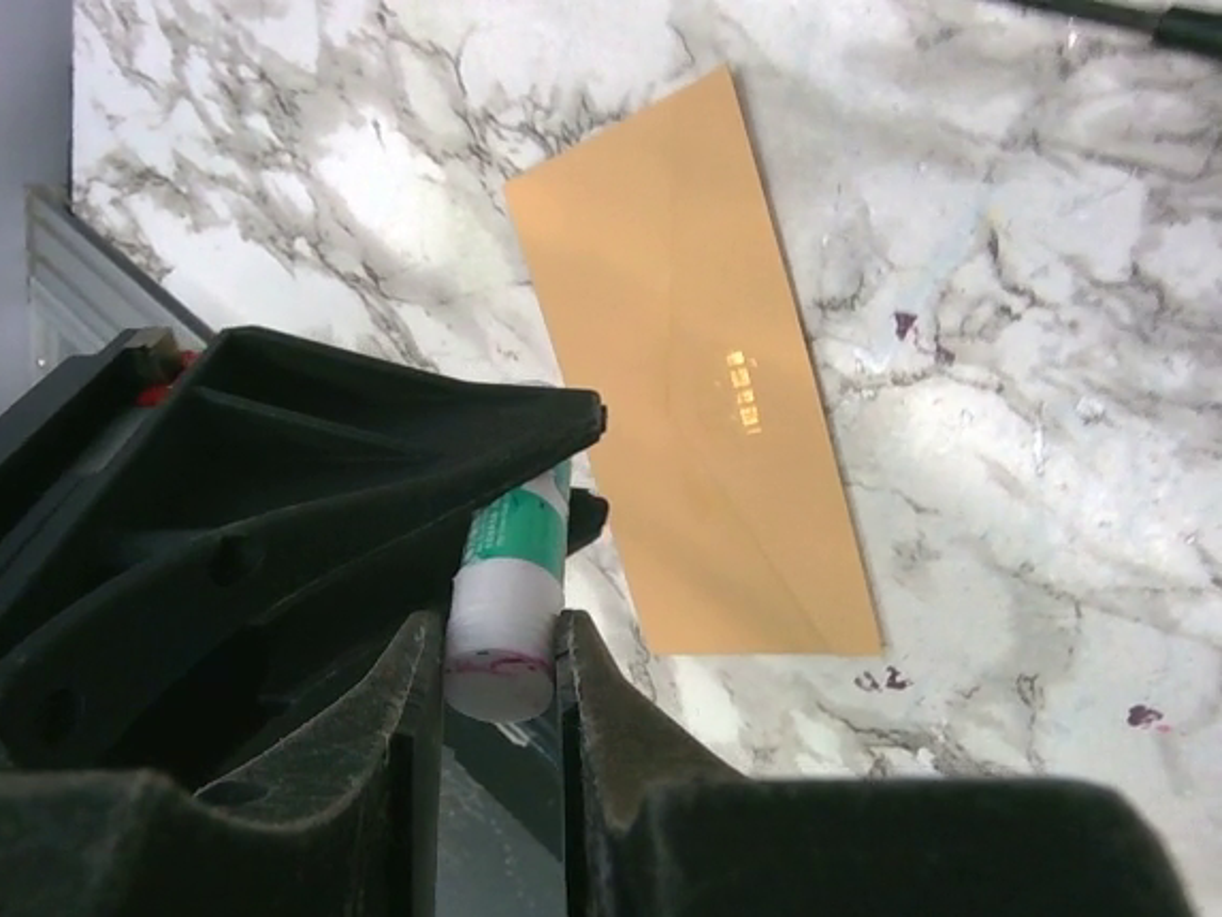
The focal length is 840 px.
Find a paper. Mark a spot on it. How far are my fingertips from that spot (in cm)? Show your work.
Where the fingertips would meet: at (513, 627), depth: about 14.9 cm
Paper: at (651, 246), depth: about 32.3 cm
Ahead = object depth - fingertip depth = 32.3 - 14.9 = 17.4 cm
Right of the fingertips: about 4.7 cm
Down from the fingertips: about -12.4 cm
Straight-line distance = sqrt(ahead^2 + right^2 + down^2) = sqrt(17.4^2 + 4.7^2 + (-12.4)^2) = 21.9 cm
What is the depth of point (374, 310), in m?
0.43
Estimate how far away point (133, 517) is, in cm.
13.5
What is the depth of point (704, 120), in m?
0.29
